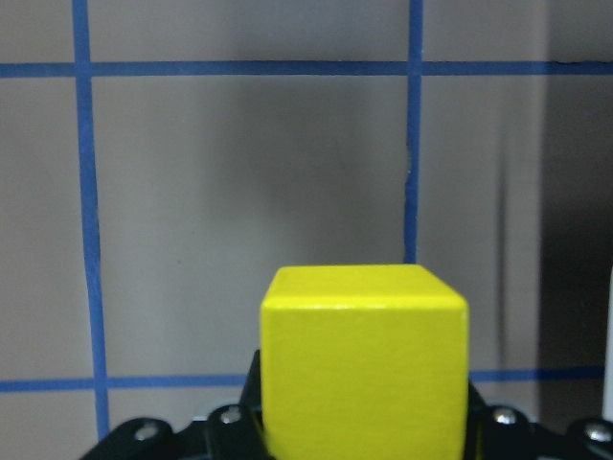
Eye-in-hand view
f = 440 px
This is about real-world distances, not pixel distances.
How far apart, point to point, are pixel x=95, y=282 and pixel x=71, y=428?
approx. 11.7 cm

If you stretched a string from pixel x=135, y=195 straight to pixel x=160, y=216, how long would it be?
approx. 2.3 cm

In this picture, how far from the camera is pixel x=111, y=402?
approx. 34.2 cm

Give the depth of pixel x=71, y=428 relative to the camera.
approx. 34.1 cm

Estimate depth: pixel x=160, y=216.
approx. 32.9 cm

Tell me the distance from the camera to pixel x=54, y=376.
approx. 33.8 cm

